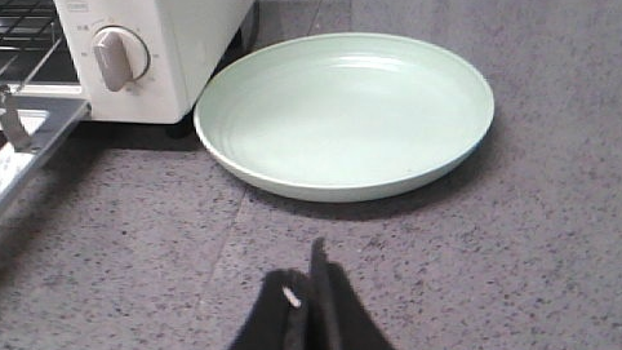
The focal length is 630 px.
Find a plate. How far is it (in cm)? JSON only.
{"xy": [342, 118], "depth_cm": 44.6}
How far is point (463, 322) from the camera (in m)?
0.298
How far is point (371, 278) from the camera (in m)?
0.326
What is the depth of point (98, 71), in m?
0.399
